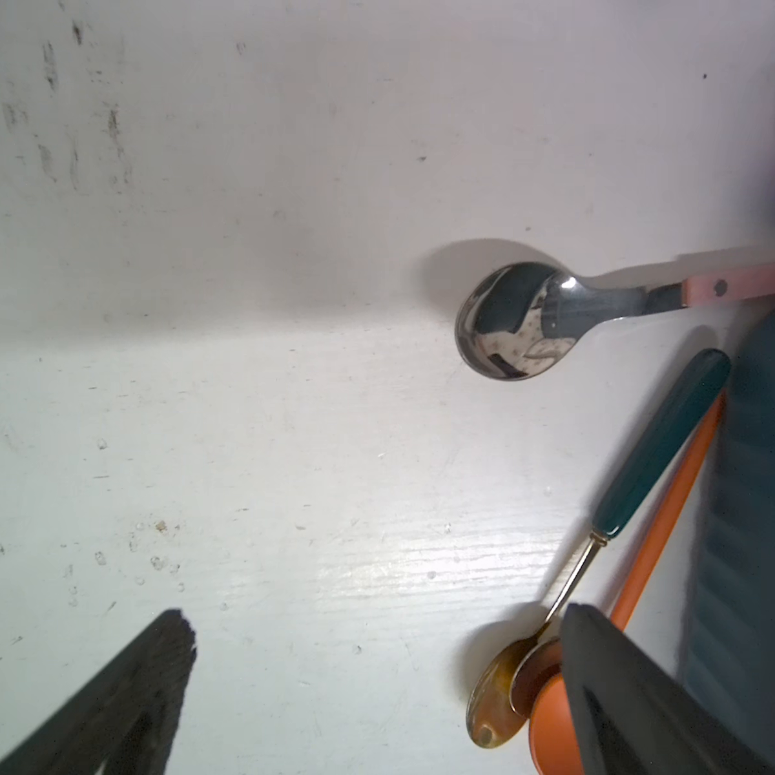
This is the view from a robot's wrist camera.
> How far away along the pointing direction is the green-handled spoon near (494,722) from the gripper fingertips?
Roughly 47 millimeters.
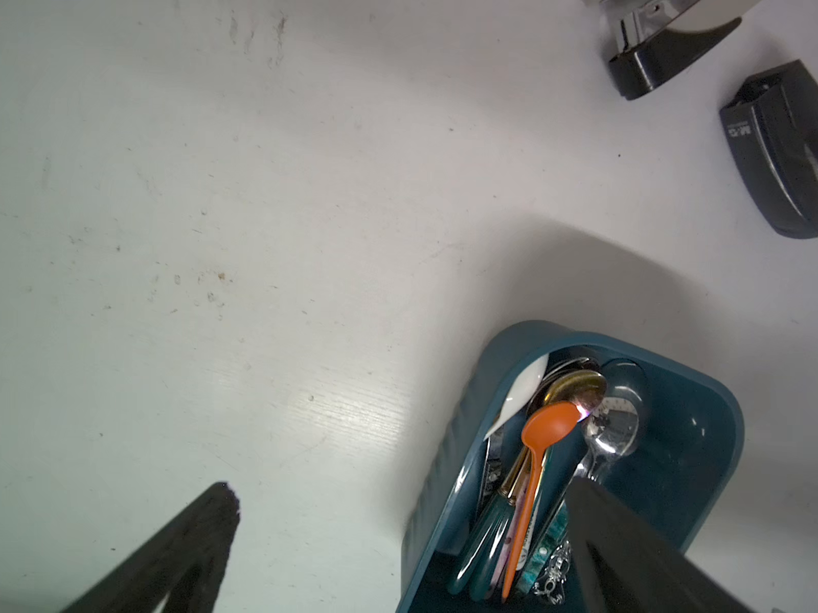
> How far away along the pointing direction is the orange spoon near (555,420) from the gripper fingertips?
Roughly 110 millimeters.
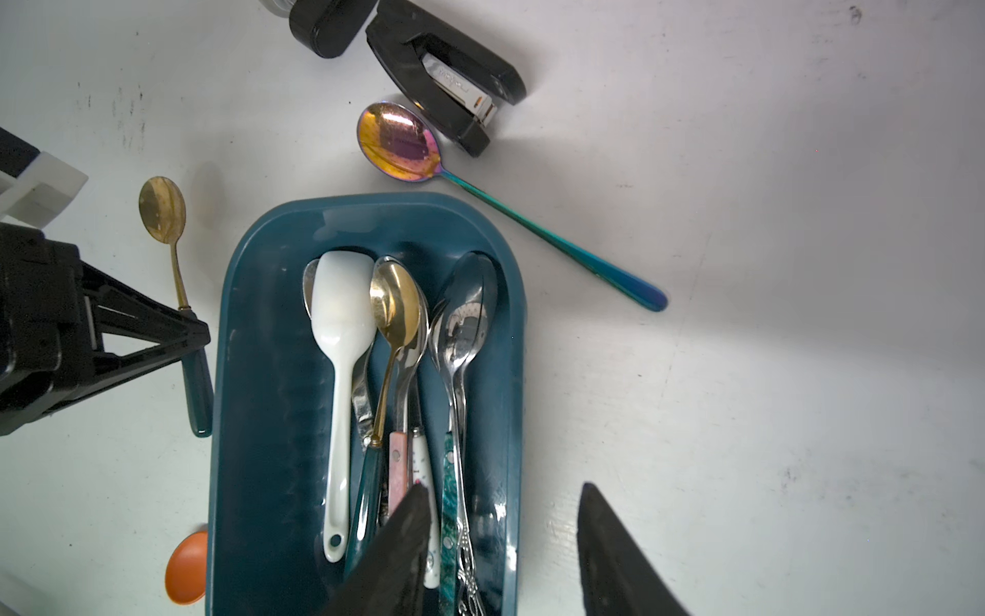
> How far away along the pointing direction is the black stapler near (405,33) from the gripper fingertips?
Roughly 182 millimeters.
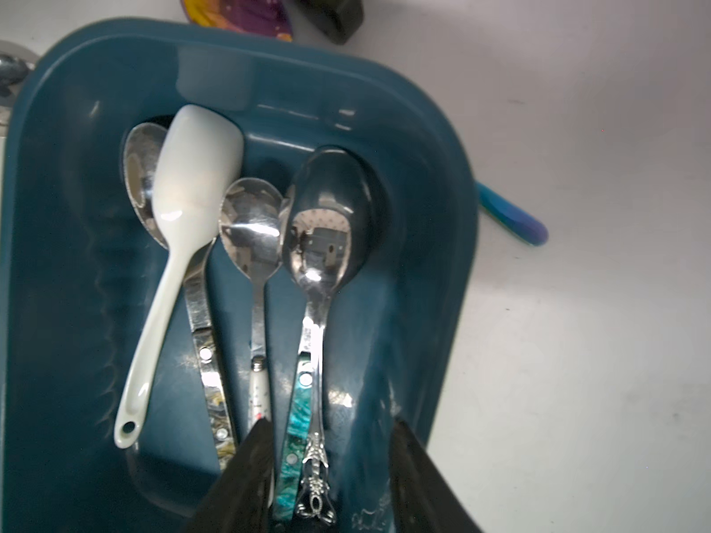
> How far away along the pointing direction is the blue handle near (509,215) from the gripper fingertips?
Roughly 83 millimeters.
